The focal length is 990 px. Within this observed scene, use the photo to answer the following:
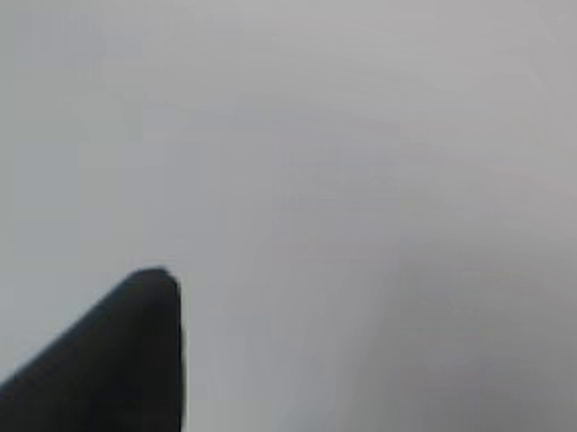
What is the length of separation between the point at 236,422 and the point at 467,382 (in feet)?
0.278

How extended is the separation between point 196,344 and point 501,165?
127 millimetres

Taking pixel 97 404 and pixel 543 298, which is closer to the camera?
pixel 97 404

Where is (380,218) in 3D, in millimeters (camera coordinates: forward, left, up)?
(358, -33, -1)

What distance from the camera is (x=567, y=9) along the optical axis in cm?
34.0

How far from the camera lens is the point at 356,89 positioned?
349mm

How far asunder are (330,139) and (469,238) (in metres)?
0.062

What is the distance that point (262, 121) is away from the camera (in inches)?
13.91

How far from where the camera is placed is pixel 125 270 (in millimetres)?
366

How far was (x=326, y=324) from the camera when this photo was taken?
1.203 ft

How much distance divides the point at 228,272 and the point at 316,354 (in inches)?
1.73

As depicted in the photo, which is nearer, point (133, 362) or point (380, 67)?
point (133, 362)

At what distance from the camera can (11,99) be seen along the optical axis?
14.01 inches

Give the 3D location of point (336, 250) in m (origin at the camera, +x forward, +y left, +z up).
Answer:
(0.361, -0.017, -0.012)

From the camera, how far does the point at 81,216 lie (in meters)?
0.363

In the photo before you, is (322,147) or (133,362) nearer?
(133,362)

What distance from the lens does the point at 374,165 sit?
13.95 inches

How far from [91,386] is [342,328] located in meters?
0.275

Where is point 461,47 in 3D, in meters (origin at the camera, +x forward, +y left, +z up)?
(0.344, -0.061, 0.060)

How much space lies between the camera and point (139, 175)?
0.359 metres
